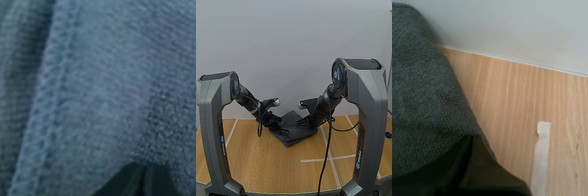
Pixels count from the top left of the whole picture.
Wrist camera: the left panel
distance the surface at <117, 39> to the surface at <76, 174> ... 4.7 cm
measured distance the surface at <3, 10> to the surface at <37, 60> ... 2.0 cm
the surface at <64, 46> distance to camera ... 12.8 cm
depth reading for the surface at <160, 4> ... 13.9 cm
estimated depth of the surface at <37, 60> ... 12.8 cm
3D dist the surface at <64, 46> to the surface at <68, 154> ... 3.5 cm
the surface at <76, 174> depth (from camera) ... 12.5 cm
